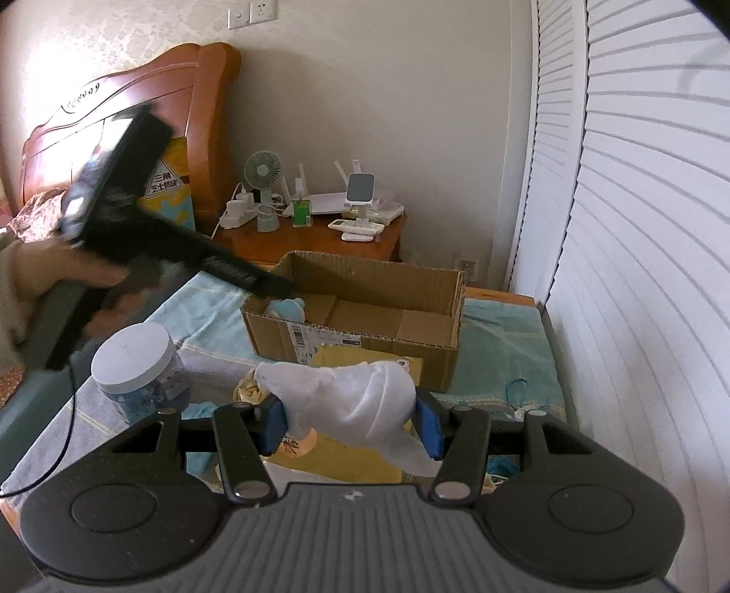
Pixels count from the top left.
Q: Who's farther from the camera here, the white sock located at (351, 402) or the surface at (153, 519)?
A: white sock located at (351, 402)
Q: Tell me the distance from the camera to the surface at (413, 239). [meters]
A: 1.031
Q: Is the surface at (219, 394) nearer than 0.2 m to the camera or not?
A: no
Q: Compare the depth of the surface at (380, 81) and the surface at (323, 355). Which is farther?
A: surface at (380, 81)
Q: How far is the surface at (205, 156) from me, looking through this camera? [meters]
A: 0.818
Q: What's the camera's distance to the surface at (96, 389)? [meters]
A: 0.336
